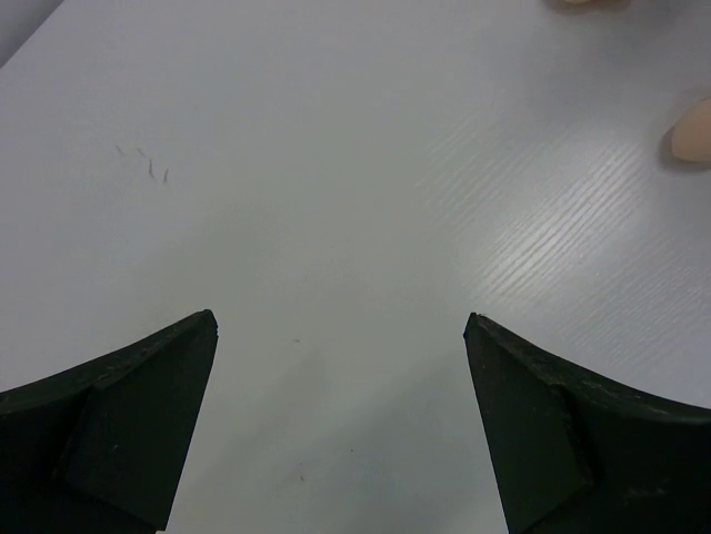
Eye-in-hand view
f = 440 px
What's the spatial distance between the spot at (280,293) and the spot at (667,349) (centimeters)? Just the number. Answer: 25.0
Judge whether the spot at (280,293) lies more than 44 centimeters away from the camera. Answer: No
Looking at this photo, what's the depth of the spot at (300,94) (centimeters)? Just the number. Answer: 34.1
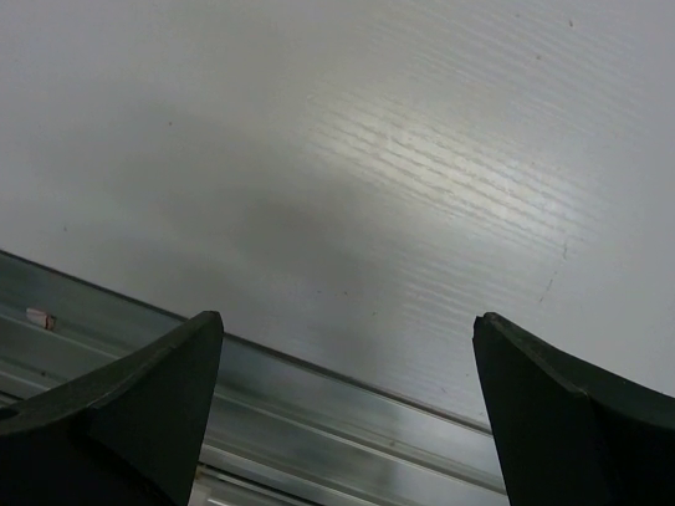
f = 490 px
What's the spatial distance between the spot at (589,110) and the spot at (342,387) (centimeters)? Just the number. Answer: 17.2
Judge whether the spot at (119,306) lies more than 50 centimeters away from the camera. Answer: No
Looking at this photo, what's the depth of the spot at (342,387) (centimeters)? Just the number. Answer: 23.8
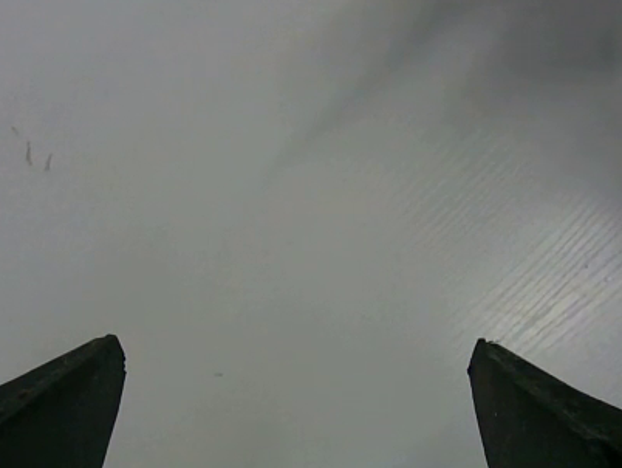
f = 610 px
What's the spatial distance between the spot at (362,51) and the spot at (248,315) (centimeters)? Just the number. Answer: 16.4
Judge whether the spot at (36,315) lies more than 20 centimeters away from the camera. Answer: Yes
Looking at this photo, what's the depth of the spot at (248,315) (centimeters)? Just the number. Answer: 32.8
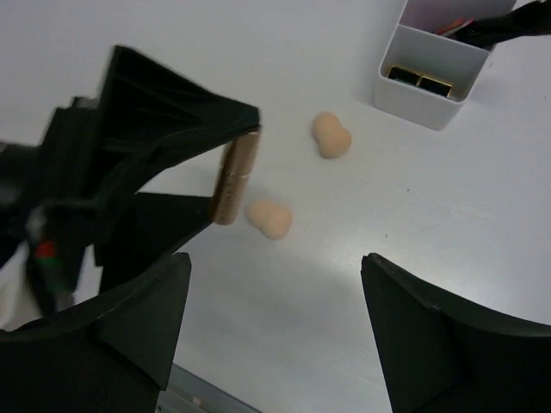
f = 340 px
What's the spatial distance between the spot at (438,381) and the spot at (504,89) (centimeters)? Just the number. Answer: 43.2
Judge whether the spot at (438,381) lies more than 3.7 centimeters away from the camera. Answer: Yes
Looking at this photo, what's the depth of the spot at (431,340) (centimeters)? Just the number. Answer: 8.3
